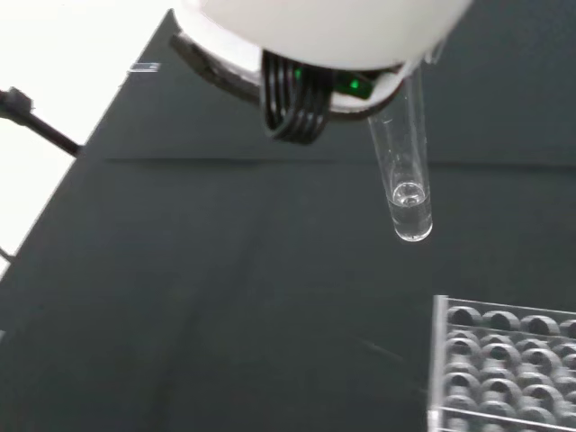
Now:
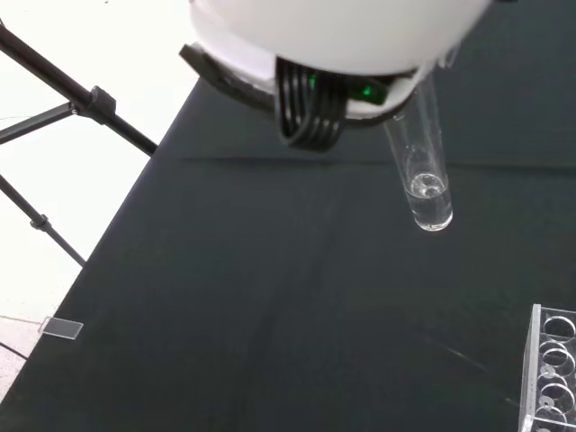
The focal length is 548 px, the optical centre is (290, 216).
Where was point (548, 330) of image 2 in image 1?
[454, 320]
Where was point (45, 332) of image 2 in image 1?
out of view
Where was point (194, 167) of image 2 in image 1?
[120, 168]
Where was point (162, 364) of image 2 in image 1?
[79, 370]
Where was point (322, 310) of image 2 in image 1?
[243, 309]
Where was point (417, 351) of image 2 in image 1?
[332, 346]
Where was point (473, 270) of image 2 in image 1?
[389, 264]
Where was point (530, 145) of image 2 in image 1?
[446, 141]
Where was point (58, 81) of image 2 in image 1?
out of view
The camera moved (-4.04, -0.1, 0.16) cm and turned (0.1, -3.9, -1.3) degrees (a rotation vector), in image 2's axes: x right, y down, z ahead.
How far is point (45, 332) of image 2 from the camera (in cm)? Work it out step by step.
Match in image 1: out of view, so can't triangulate
Estimated depth ≈ 55.9 cm
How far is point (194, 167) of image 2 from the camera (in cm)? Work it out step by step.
Match in image 1: (120, 168)
Lens distortion: small
With the camera's turn undone = (120, 168) rotated by (-0.1, 3.9, 1.3) degrees = (161, 166)
Parallax in x = 161 - 194 = -33 px
Pixels from centre = 161 - 290 = -129 px
Depth = (focal length × move right - pixels from centre × move ahead) / parallax = (548 × (-4.04) - (-129) × 0.16) / (-33) = (-2213.92 - (-20.64)) / (-33) = -2193.28 / (-33) = 66.5 cm
